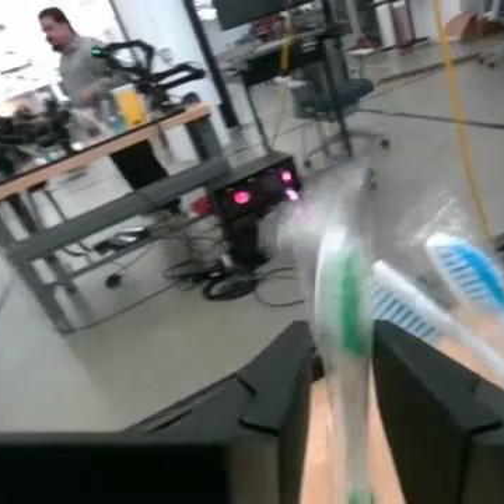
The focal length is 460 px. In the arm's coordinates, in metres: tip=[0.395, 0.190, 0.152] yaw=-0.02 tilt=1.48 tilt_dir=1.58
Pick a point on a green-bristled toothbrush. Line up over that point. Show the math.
Green-bristled toothbrush: pixel (343, 319)
Going straight down, the gripper lands at: (353, 390)
Gap right in the picture ~ 0.002 m
Gap up in the picture ~ 0.011 m
Picture right, in the arm's axes = (cos(yaw), sin(yaw)) = (cos(-0.02), sin(-0.02)) = (1.000, -0.020)
Picture up, in the arm's axes = (-sin(yaw), cos(yaw)) = (0.020, 1.000)
Move = gap right * picture right + gap up * picture up = 0.002 * (1.000, -0.020) + 0.011 * (0.020, 1.000) = (0.002, 0.011) m
Target = tip + move = (0.395, 0.190) + (0.002, 0.011) = (0.397, 0.201) m
Length of the move = sqrt(0.002**2 + 0.011**2) = 0.011 m
Lined up before the move (within 0.02 m)? 0.011 < 0.02, so yes
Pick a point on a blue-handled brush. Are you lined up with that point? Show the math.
Blue-handled brush: pixel (475, 279)
Going straight down, the gripper lands at: (353, 390)
Gap right in the picture ~ 0.040 m
Gap up in the picture ~ 0.027 m
Picture right, in the arm's axes = (cos(yaw), sin(yaw)) = (cos(-0.02), sin(-0.02)) = (1.000, -0.020)
Picture up, in the arm's axes = (-sin(yaw), cos(yaw)) = (0.020, 1.000)
Move = gap right * picture right + gap up * picture up = 0.040 * (1.000, -0.020) + 0.027 * (0.020, 1.000) = (0.041, 0.026) m
Target = tip + move = (0.395, 0.190) + (0.041, 0.026) = (0.436, 0.216) m
Length of the move = sqrt(0.041**2 + 0.026**2) = 0.049 m
Lined up (within 0.02 m)? 0.049 >= 0.02, so no
